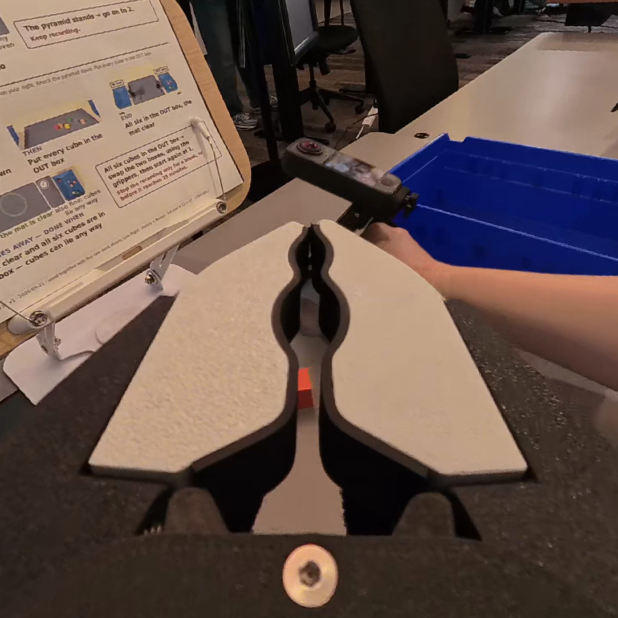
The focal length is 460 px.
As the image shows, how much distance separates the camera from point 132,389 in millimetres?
78

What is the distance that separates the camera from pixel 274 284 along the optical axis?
100 millimetres

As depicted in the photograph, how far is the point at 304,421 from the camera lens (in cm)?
42.4

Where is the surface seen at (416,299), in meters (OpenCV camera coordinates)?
(0.023, -0.003, 0.097)

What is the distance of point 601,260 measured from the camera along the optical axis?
1.286ft

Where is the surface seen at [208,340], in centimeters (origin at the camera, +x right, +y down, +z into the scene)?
(-1.8, 0.5, 8.6)

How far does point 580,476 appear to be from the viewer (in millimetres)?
67

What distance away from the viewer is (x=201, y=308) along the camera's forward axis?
94mm

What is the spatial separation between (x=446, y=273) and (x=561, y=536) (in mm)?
338

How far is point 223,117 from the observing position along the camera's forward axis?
46.9 centimetres

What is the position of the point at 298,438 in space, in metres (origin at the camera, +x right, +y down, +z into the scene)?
(-0.008, 0.107, 0.410)

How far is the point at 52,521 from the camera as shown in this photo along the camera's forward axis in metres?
0.06

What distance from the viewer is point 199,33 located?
8.580 ft
